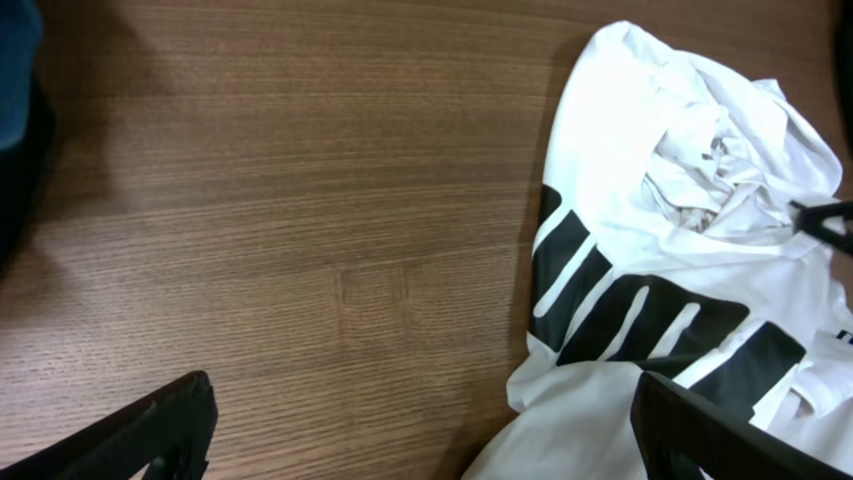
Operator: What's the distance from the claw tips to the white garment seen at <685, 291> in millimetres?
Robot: Distance is 220 mm.
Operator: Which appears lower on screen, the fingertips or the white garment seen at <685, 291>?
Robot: The fingertips are lower in the frame.
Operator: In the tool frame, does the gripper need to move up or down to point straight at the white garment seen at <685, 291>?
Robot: Move down.
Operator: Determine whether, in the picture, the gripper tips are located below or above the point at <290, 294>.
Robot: In the picture, the gripper tips are below the point at <290, 294>.
